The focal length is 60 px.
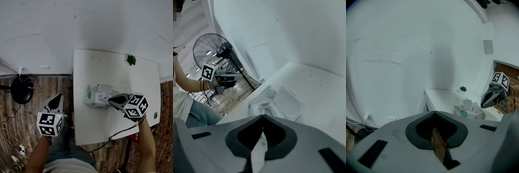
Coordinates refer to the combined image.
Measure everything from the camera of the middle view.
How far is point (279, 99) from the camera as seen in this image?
0.154 metres

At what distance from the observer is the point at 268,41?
0.343 metres

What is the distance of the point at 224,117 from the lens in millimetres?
250

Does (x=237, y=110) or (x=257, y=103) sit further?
(x=237, y=110)

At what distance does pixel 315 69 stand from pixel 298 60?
0.325 feet

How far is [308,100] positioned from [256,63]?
0.732 m

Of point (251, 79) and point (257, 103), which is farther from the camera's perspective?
point (251, 79)

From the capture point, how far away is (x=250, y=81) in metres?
1.770

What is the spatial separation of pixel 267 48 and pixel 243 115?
0.464 m

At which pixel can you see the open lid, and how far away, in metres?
(289, 104), 0.134 metres

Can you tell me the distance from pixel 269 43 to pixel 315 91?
394 mm

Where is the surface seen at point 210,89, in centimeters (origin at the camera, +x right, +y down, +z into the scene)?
(-25.1, 1.5, 25.8)

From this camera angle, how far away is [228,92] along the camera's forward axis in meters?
1.929

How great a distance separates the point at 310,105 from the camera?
135mm

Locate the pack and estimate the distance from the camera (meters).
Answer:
[266, 100], 0.176 meters

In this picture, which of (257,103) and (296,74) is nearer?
(257,103)

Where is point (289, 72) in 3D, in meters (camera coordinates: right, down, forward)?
(0.146, -0.071, 0.265)

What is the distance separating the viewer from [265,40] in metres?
0.364

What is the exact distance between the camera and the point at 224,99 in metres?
1.755
